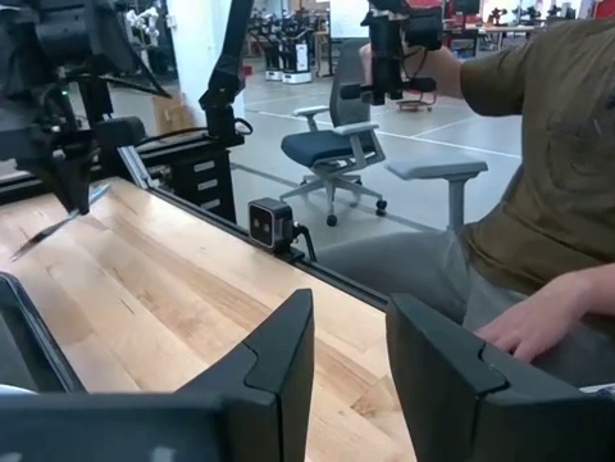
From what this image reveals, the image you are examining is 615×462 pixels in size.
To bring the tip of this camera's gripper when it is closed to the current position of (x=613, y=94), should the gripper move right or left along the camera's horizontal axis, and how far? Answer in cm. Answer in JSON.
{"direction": "right", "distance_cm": 30.2}

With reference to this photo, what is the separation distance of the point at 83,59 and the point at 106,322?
0.254 m

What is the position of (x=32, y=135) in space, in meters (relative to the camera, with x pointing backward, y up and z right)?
(-0.386, 0.089, -0.255)

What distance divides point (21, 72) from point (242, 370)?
454 millimetres

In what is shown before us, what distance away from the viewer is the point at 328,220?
209.5 centimetres

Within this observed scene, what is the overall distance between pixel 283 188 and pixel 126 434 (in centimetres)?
238.7

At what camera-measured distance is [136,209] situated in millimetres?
569

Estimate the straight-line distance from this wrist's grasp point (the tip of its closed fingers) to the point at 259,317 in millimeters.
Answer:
255

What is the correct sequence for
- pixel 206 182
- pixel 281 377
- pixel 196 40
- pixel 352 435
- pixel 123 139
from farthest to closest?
pixel 196 40 > pixel 206 182 > pixel 123 139 > pixel 352 435 > pixel 281 377

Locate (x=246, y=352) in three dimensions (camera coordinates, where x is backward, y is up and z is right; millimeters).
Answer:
(-72, -21, -11)

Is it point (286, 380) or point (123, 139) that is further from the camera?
point (123, 139)

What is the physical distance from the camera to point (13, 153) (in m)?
0.392

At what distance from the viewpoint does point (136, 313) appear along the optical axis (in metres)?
0.366

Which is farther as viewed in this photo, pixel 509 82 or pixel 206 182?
pixel 206 182

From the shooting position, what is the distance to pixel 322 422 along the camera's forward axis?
0.856ft

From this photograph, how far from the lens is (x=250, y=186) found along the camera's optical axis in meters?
2.446

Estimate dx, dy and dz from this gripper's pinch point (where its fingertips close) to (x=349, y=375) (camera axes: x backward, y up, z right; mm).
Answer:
(-185, -83, 18)

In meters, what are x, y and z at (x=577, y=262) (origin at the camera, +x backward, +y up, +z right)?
(-0.454, -0.035, 0.300)

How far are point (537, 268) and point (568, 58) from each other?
246mm

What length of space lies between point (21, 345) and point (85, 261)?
5.39 inches

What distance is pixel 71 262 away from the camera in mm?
453

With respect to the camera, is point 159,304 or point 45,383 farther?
point 159,304

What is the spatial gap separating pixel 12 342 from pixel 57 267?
0.121m

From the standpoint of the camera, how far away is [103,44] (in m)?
0.401

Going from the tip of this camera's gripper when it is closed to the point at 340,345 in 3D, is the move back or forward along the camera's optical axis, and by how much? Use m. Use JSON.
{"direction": "forward", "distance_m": 0.211}

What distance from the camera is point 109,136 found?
0.435 meters

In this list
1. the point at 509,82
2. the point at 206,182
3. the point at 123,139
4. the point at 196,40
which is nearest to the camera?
the point at 123,139
